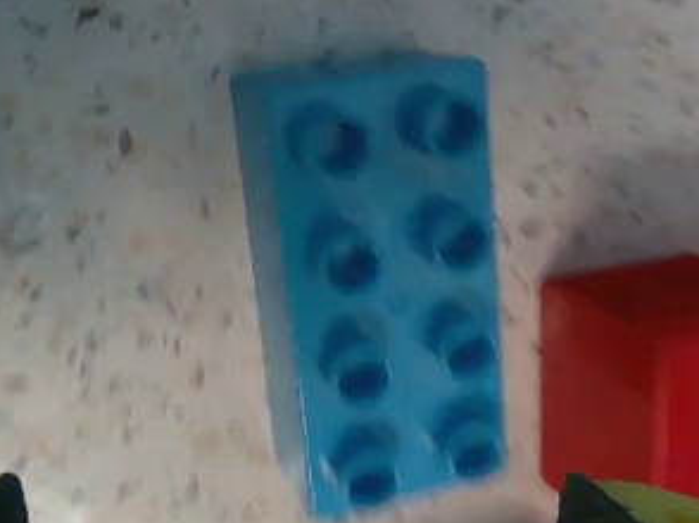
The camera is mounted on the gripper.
[request] What depth would a depth sensor at the camera report for point (129, 24)? A rough figure will do.
[reply] 0.13 meters
[request] At which pixel can you see a blue brick, and how far away, in metres? Write "n/a" for anything that's not in the picture.
[reply] (376, 286), 0.13 meters
[request] Depth estimate for point (276, 200), please. A rough figure will do.
[reply] 0.12 meters
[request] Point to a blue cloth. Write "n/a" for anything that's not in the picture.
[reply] n/a
